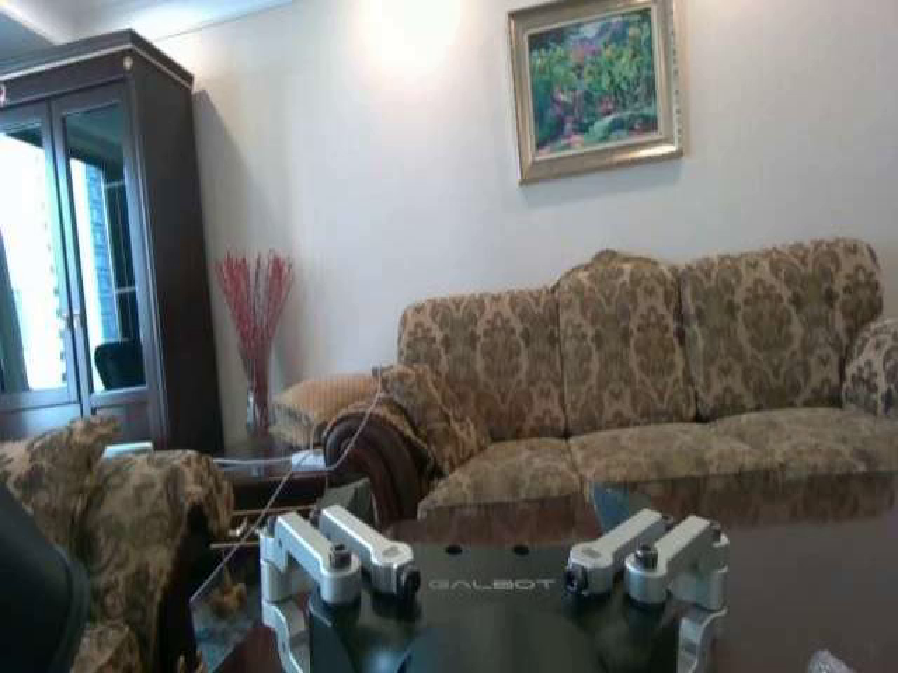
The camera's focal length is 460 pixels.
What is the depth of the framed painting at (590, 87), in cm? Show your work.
Actual size ≈ 78.2 cm
Edge pixels: (513, 93), (677, 81)
Apparent size = sqrt((677 - 513)^2 + (93 - 81)^2) = 164 px
Depth = focal length * actual size / apparent size = 460 * 78.2 / 164 = 219.3 cm
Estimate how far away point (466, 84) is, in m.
2.36
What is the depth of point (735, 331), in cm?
184.9
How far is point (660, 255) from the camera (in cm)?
223.1
